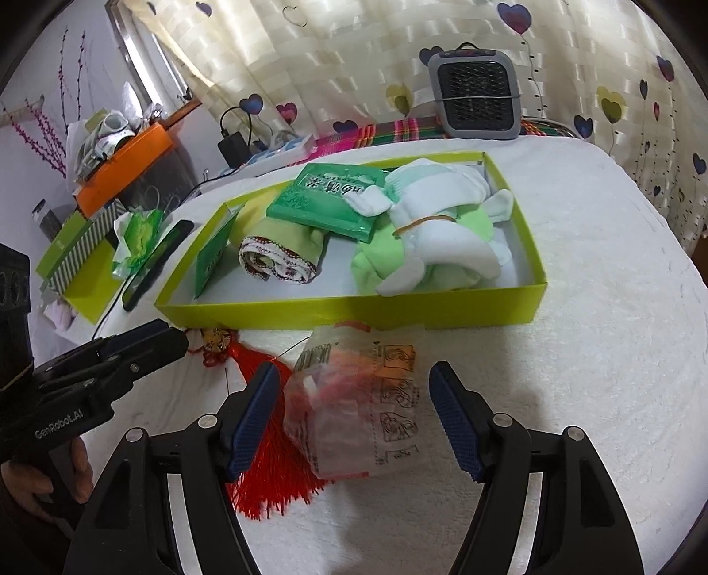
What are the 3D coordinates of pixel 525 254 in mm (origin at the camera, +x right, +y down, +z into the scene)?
(96, -23, 127)

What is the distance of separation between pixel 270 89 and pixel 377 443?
581mm

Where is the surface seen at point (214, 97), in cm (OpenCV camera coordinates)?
(-27.8, -40.4, 38.7)

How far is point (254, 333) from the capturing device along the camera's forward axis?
184mm

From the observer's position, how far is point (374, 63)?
1.113 feet

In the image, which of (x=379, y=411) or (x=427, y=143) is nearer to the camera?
(x=379, y=411)

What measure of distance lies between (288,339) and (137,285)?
11.40 inches

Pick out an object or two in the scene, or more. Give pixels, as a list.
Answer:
- white blanket [598, 310]
- clear plastic packet [361, 398]

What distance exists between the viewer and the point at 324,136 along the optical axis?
47.8 cm

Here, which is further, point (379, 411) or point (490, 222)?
point (490, 222)

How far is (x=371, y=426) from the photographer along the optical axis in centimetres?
10.3

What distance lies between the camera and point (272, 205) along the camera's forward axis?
17.4 centimetres

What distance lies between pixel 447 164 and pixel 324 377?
0.193 metres

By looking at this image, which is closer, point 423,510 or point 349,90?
point 423,510

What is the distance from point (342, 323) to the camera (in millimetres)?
142

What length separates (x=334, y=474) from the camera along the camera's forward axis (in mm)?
96

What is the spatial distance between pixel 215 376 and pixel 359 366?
11.6 centimetres

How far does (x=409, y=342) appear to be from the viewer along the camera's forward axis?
5.17 inches
